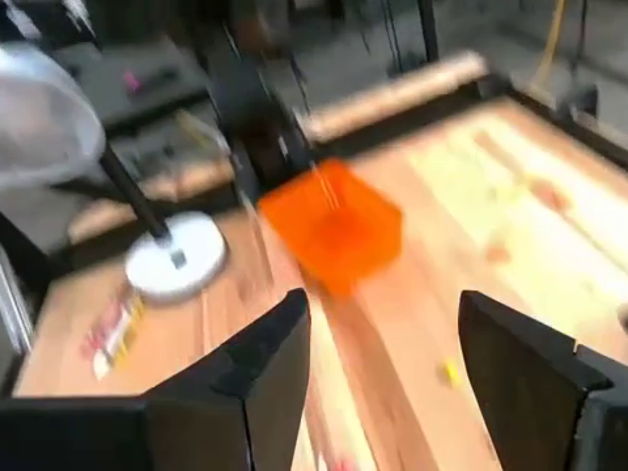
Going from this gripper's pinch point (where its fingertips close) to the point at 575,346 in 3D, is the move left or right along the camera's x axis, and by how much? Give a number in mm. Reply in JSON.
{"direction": "right", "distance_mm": 25}

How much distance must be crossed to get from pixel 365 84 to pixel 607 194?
255.0 cm

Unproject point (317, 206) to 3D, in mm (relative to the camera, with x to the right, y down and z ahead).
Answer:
(6, -37, 540)

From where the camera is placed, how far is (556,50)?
2.403 m

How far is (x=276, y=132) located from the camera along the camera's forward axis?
583 mm

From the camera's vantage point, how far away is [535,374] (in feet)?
0.219

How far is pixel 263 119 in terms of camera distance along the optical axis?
1.808 ft

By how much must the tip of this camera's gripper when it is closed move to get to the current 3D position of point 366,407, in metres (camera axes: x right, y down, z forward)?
(0.025, 0.125, 0.243)

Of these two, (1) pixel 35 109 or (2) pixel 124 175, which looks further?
(2) pixel 124 175

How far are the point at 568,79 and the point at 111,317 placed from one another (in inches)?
97.29

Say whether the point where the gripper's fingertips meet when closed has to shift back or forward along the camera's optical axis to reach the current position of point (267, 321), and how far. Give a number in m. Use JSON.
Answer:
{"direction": "back", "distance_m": 0.023}

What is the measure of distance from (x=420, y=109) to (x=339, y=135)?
0.135 metres

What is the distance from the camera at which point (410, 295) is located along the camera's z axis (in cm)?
42.0

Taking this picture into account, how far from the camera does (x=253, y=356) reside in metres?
0.070

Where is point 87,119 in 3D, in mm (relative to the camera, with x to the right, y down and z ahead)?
(-205, -105, 402)

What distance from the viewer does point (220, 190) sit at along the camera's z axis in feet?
2.158

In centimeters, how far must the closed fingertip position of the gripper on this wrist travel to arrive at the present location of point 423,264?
34.9

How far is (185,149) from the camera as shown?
2.834 meters

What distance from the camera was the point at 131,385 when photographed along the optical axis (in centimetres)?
45.3

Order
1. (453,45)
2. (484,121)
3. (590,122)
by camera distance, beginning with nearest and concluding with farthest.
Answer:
(590,122) < (484,121) < (453,45)

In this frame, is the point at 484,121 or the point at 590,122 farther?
the point at 484,121

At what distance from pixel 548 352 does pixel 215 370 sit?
5.4 centimetres

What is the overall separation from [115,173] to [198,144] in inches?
96.22

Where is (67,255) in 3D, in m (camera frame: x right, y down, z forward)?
(-0.362, 0.030, 0.655)

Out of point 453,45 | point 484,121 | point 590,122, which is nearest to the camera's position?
point 590,122

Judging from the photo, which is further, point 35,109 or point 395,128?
point 395,128

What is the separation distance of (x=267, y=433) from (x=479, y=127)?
607 millimetres
